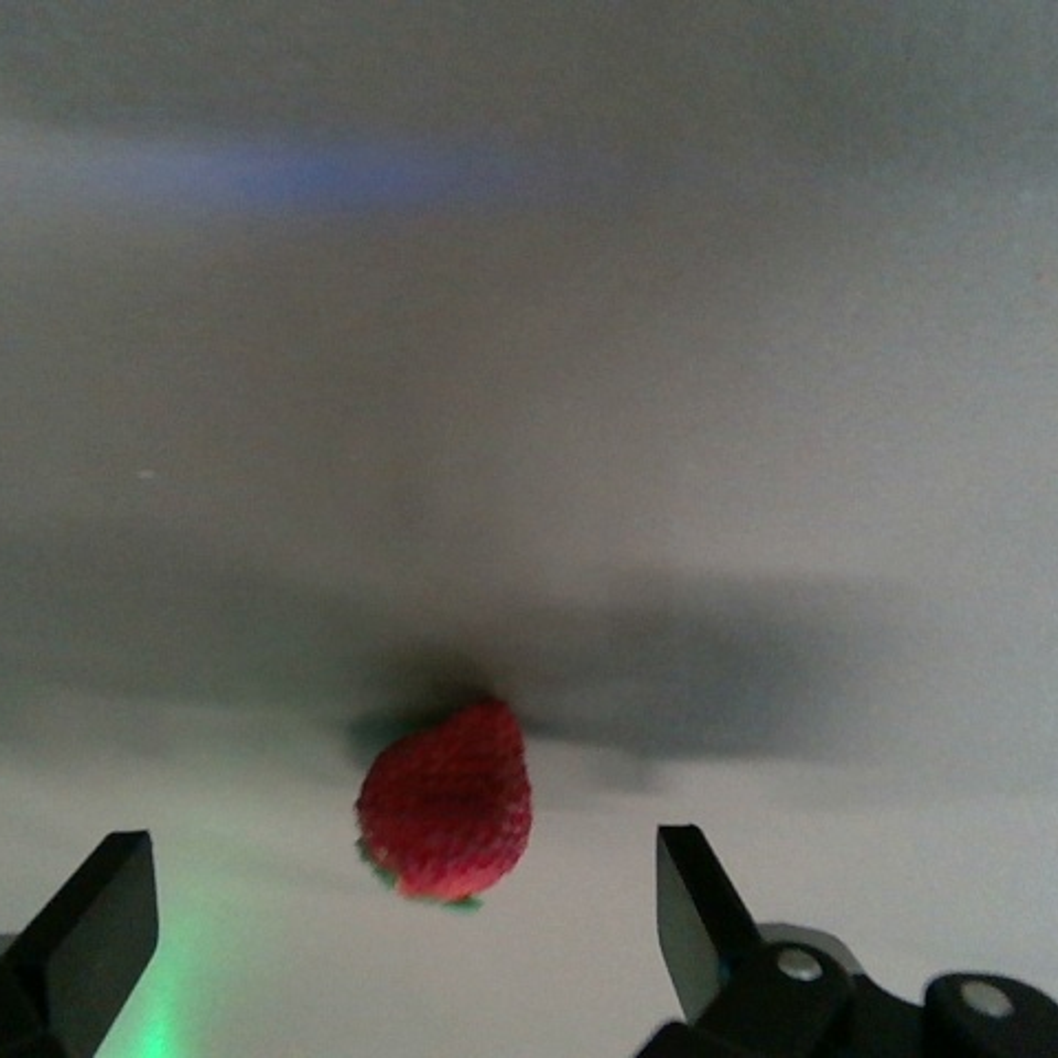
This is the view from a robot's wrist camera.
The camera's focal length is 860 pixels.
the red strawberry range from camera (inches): 6
